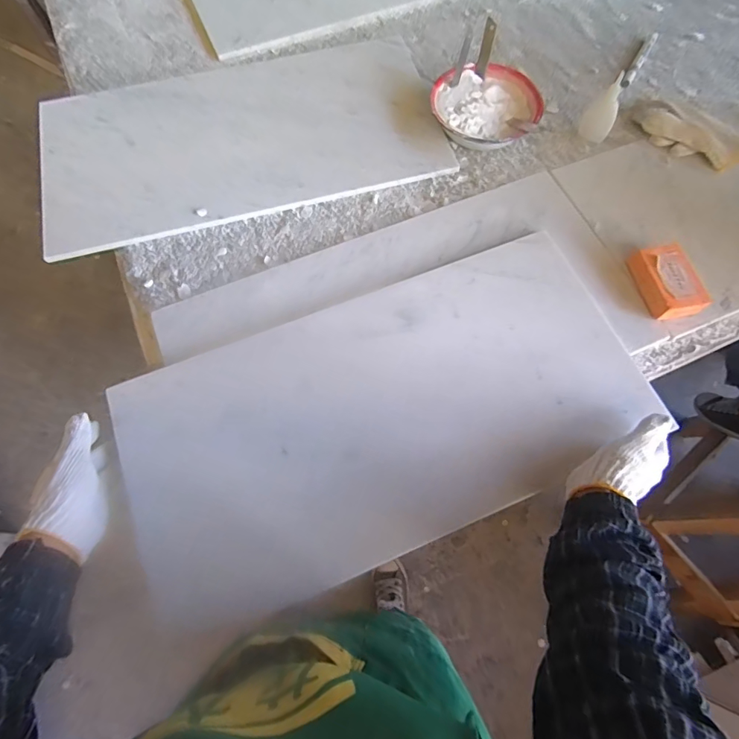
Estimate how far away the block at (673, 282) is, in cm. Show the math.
Edge pixels: (650, 247), (685, 317)
Physical span ≈ 10.3 cm
Span in pixels = √((685 - 650)² + (317 - 247)²) = 78 px
Focal length ≈ 430 px
Depth = focal length · physical span / span in pixels = 430 · 10.3 / 78 = 56.8 cm
